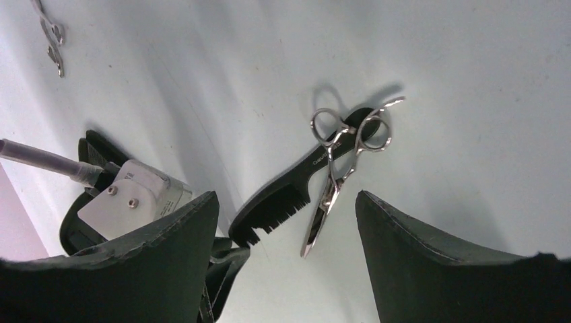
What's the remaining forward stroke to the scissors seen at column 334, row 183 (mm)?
The scissors seen at column 334, row 183 is 53 millimetres ahead.
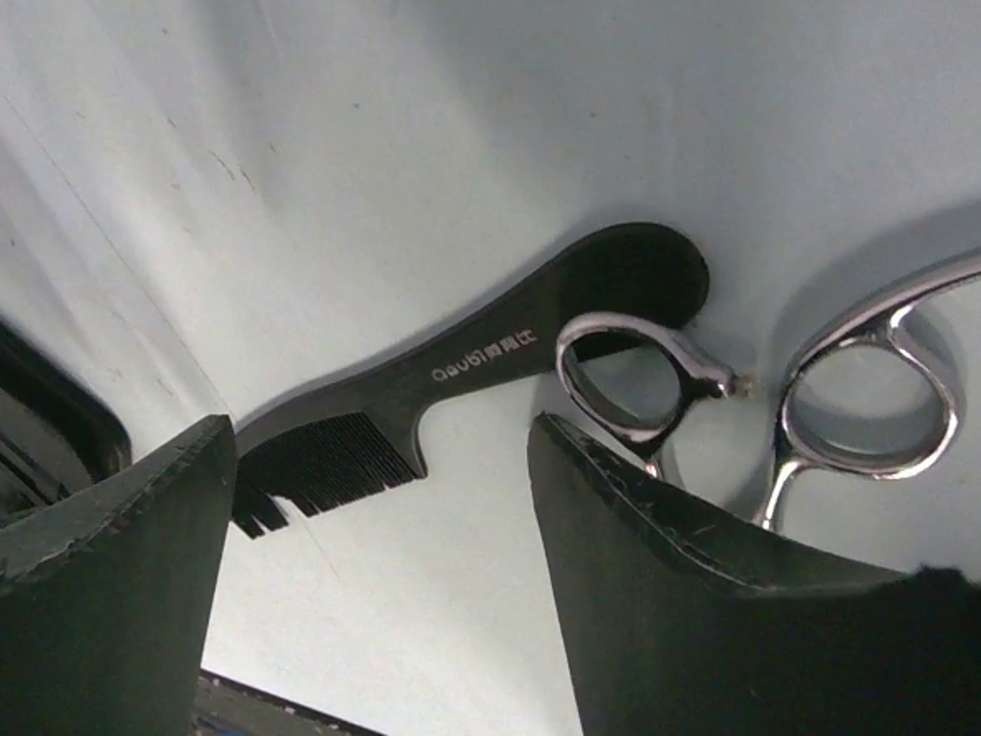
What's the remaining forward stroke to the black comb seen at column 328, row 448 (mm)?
The black comb seen at column 328, row 448 is 24 millimetres ahead.
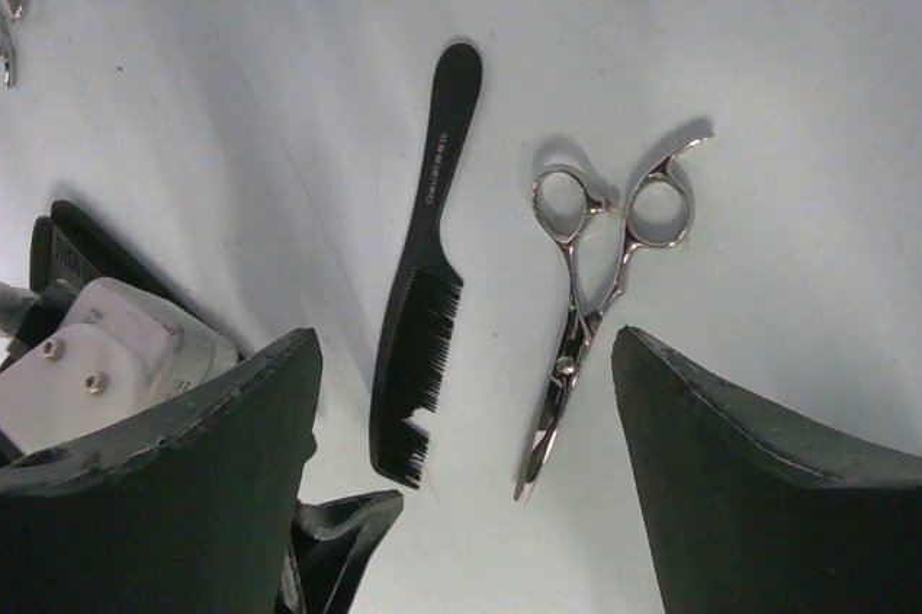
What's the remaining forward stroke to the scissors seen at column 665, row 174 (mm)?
The scissors seen at column 665, row 174 is 77 millimetres ahead.
